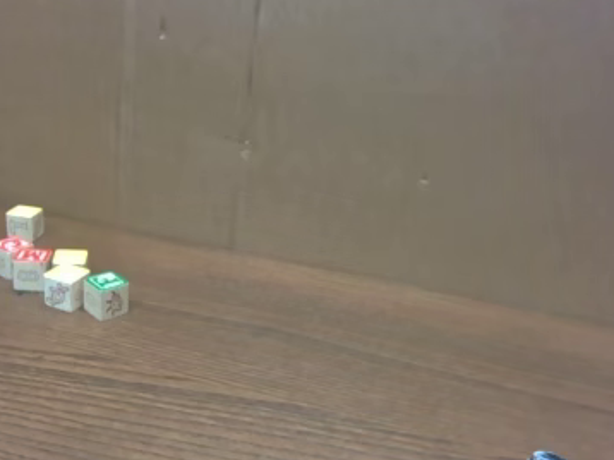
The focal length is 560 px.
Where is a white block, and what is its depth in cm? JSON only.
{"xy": [105, 285], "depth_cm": 47.7}
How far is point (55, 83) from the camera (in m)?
0.633
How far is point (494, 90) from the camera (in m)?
0.520
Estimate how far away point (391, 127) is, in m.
0.558
